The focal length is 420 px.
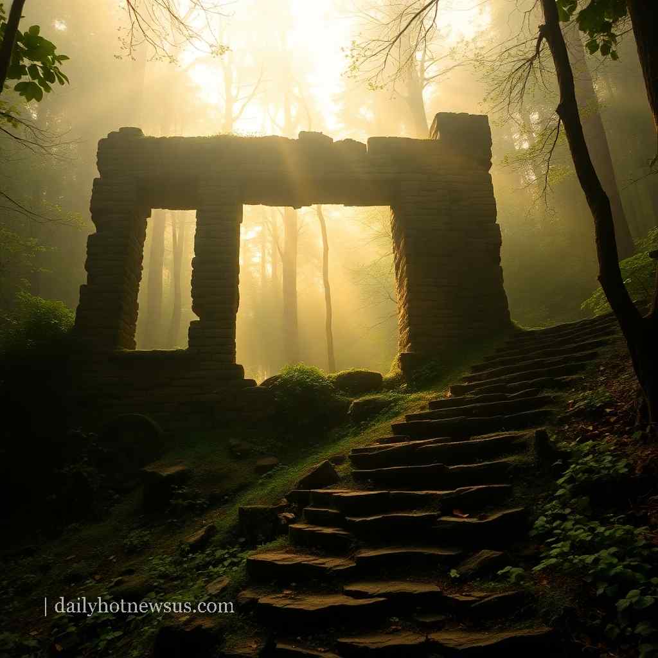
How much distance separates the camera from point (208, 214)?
823 centimetres

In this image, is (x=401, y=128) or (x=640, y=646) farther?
(x=401, y=128)

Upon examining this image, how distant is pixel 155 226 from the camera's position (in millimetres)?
23609

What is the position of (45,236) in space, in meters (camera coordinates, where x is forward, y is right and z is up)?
(21.03, -14.23, 4.67)

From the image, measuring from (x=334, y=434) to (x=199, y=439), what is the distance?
88.9 inches

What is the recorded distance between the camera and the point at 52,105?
74.1ft

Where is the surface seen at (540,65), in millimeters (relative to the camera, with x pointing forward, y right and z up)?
(5391, 2719, 3390)

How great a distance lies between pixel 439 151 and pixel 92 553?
29.7 ft

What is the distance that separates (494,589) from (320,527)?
1.62 meters

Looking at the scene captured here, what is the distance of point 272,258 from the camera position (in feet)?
106

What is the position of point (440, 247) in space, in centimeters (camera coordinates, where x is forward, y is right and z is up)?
(855, 228, 166)

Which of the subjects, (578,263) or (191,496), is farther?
(578,263)

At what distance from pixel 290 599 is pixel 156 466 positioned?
3.91 metres

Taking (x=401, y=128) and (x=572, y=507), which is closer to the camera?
(x=572, y=507)

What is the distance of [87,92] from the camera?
2275 centimetres

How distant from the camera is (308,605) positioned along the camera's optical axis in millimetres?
2715

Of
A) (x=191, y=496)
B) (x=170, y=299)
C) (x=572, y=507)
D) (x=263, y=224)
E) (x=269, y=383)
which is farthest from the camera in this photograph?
(x=170, y=299)

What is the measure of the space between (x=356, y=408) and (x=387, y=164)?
16.9ft

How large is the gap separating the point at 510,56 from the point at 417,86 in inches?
622

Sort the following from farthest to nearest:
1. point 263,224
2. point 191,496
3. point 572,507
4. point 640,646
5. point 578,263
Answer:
point 263,224, point 578,263, point 191,496, point 572,507, point 640,646

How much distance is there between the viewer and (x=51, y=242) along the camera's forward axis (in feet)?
69.4

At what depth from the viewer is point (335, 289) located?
3456cm

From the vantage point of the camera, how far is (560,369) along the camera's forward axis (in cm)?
537
